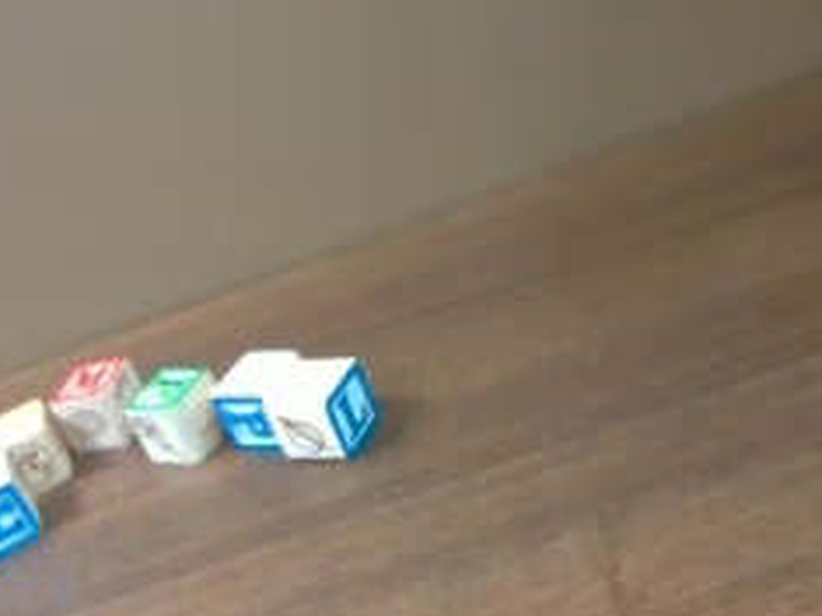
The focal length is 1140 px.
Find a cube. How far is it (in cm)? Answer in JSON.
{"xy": [173, 411], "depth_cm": 48.1}
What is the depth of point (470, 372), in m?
0.485
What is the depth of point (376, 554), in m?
0.400
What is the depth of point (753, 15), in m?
0.632
